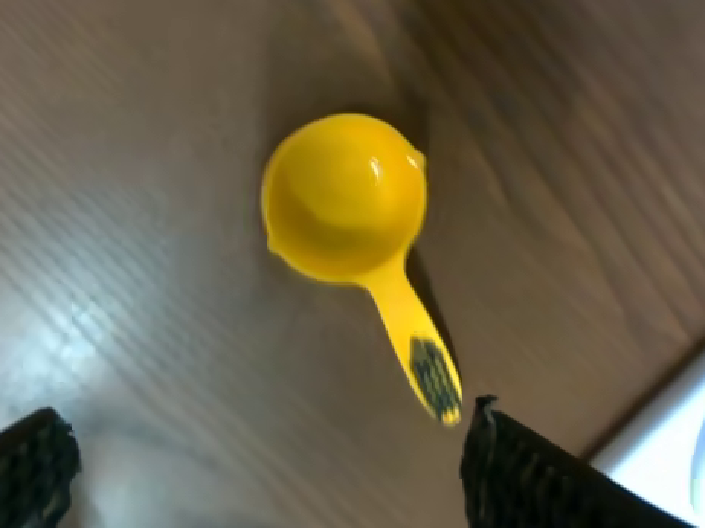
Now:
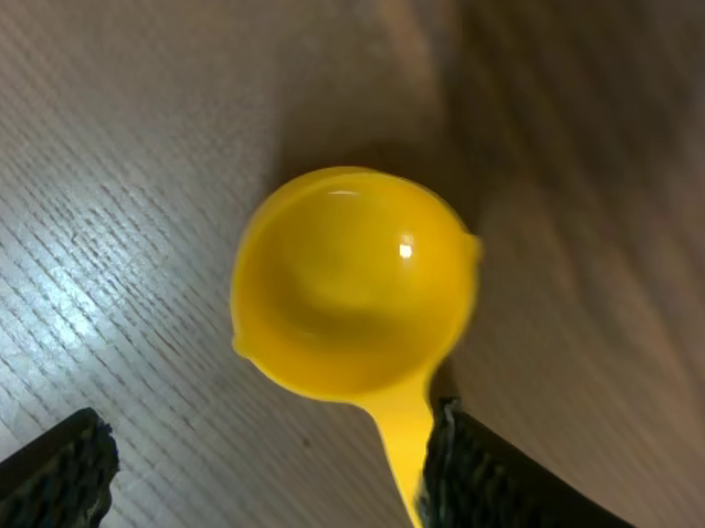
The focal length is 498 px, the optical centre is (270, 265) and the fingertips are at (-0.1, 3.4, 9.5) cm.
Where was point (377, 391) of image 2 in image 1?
[370, 271]
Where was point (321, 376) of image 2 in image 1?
[329, 266]
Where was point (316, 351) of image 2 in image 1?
[323, 251]
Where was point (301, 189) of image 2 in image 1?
[296, 134]
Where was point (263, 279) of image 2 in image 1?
[282, 202]
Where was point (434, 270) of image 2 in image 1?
[396, 181]
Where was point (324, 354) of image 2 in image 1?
[329, 252]
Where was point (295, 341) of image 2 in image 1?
[308, 244]
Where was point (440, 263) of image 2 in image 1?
[399, 173]
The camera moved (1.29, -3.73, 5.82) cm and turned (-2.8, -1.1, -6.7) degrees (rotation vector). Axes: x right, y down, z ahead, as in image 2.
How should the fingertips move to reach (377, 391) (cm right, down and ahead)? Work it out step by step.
Match in image 1: (370, 271)
Lens distortion: small
Without the rotation = (370, 271) rotated by (2.8, 1.1, 6.7) degrees = (380, 259)
Shift in y = 259 - 391 = -132 px
Pixels from centre = 259 - 265 = -6 px
Depth = (focal length * move down - pixels from centre * move ahead) / shift = (498 * (-3.73) - (-6) * 5.82) / (-132) = (-1857.54 - (-34.92)) / (-132) = -1822.62 / (-132) = 13.8 cm
Right of the camera = (x - centre x) * depth / focal length = (377 - 270) * 13.8 / 498 = 3.0 cm
Down from the camera = (y - centre y) * depth / focal length = (391 - 265) * 13.8 / 498 = 3.5 cm
From the fingertips = (right, down, depth) - fingertips = (3.0, 3.5, 13.8) - (-0.1, 3.4, 9.5) = (3.1, 0.1, 4.3) cm
Would the fingertips close on that exact spot? no
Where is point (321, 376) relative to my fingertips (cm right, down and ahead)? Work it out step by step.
Match in image 1: (329, 266)
Lens distortion: small
Without the rotation = (329, 266) rotated by (2.8, 1.1, 6.7) degrees = (340, 249)
Shift in y = 249 - 376 = -127 px
Pixels from centre = 249 - 265 = -16 px
Depth = (focal length * move down - pixels from centre * move ahead) / shift = (498 * (-3.73) - (-16) * 5.82) / (-127) = (-1857.54 - (-93.12)) / (-127) = -1764.42 / (-127) = 13.9 cm
Right of the camera = (x - centre x) * depth / focal length = (321 - 270) * 13.9 / 498 = 1.4 cm
Down from the camera = (y - centre y) * depth / focal length = (376 - 265) * 13.9 / 498 = 3.1 cm
From the fingertips = (right, down, depth) - fingertips = (1.4, 3.1, 13.9) - (-0.1, 3.4, 9.5) = (1.5, -0.3, 4.4) cm
Would the fingertips close on that exact spot? no
